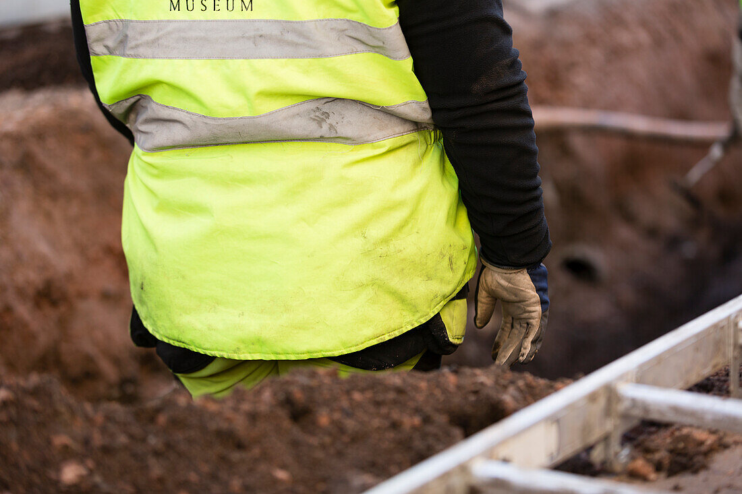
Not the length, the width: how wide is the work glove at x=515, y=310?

0.12 metres

